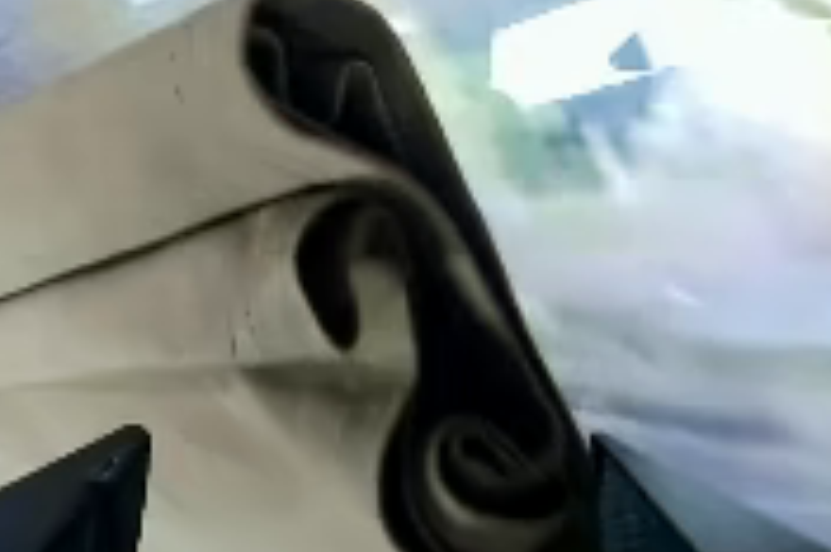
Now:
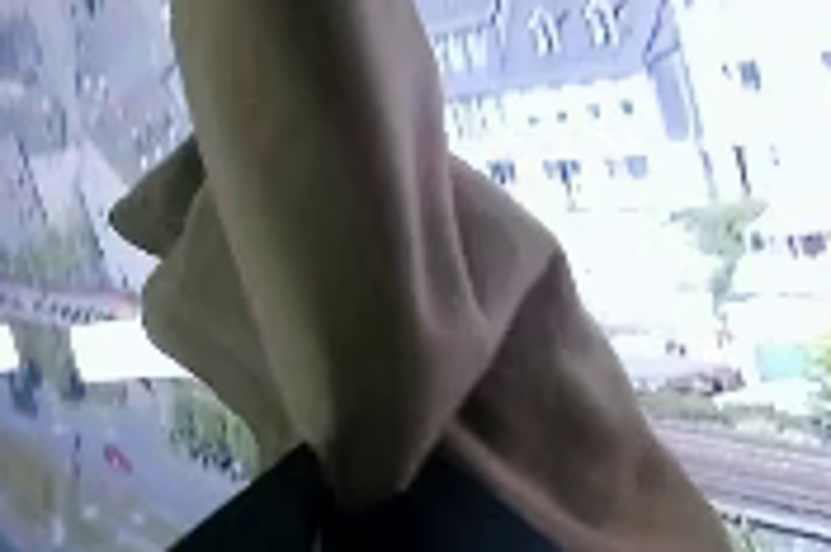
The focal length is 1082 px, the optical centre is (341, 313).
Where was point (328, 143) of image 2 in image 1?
out of view
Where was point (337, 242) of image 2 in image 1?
out of view
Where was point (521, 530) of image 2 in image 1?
on the gripper
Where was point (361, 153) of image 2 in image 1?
out of view
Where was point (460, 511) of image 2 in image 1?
on the gripper
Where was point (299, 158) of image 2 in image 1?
out of view
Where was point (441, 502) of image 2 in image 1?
on the gripper
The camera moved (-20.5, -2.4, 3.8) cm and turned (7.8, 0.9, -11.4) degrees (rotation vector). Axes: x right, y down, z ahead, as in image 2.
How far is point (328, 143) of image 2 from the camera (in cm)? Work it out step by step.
In image 1: out of view, so can't triangulate
Estimated depth ≈ 17.8 cm
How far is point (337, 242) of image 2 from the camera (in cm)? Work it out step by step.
In image 1: out of view, so can't triangulate
Estimated depth ≈ 17.9 cm
